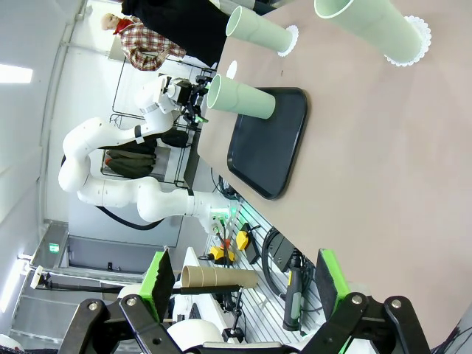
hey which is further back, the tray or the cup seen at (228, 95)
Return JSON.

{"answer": "tray"}

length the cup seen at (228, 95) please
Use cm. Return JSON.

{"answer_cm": 16.9}

